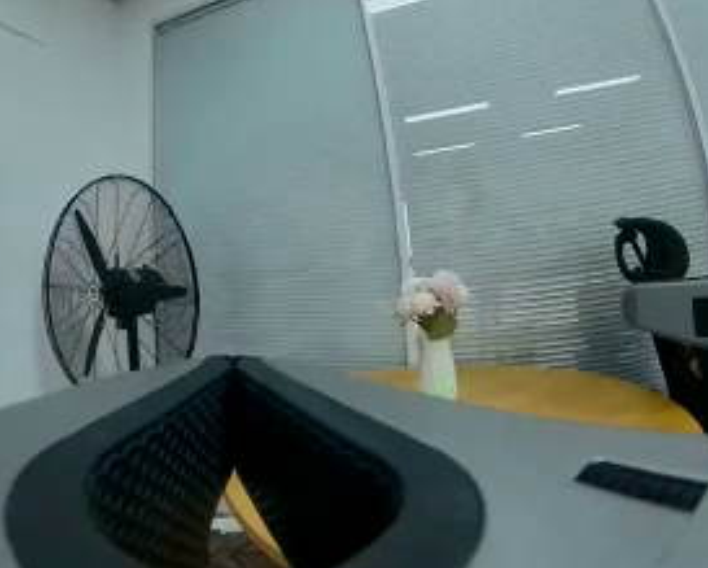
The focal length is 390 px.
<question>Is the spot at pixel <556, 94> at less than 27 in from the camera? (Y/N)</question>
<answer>N</answer>
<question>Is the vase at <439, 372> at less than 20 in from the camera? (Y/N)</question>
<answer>N</answer>
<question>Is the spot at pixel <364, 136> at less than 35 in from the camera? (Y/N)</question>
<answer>N</answer>
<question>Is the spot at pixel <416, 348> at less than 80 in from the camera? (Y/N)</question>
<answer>Y</answer>
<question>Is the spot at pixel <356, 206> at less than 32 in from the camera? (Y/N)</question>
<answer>N</answer>
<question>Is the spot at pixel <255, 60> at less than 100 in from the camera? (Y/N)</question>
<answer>Y</answer>
